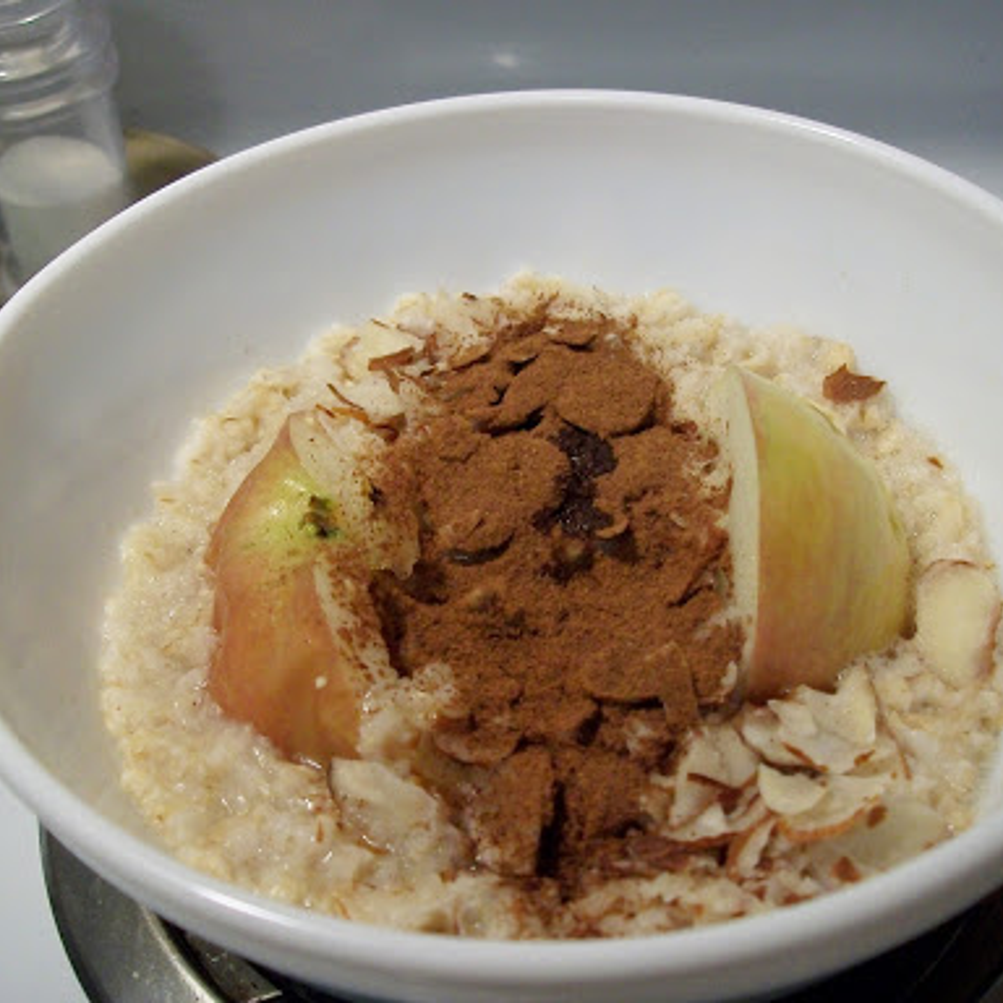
| true width of the ground cinnamon at (555, 594) (millimetres) | 52 |
| the apple slice at (286, 604) camera range (millimetres) | 288 |
| the slivered almond at (957, 620)_width (millimetres) | 12 |
